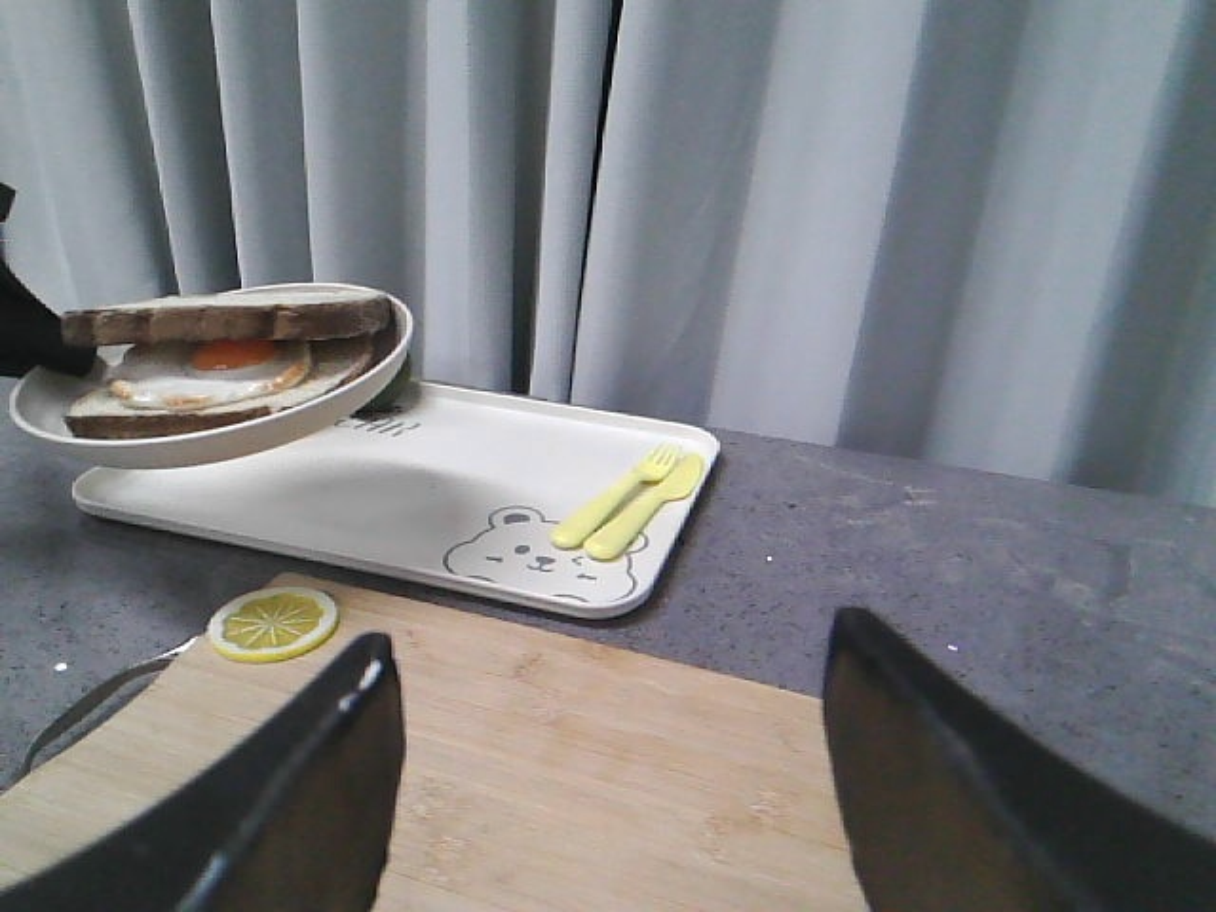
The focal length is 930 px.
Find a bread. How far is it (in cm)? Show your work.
Position in the image: (268, 312)
Edge pixels: (61, 321), (389, 311)
Size in the image = √((389 − 61)² + (321 − 311)²) = 328 px
True size ≈ 15.6 cm
Depth = focal length × true size ÷ size in the image = 930 × 15.6 ÷ 328 = 44.2 cm
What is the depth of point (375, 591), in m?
0.49
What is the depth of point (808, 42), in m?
0.68
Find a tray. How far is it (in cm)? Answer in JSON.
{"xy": [441, 493], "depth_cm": 62.3}
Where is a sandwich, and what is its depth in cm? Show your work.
Position in the image: (209, 361)
Edge pixels: (102, 373), (391, 341)
Size in the image = √((391 − 102)² + (373 − 341)²) = 291 px
True size ≈ 14.1 cm
Depth = focal length × true size ÷ size in the image = 930 × 14.1 ÷ 291 = 45.1 cm
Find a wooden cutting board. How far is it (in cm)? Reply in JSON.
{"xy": [584, 778], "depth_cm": 37.7}
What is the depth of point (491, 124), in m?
0.73
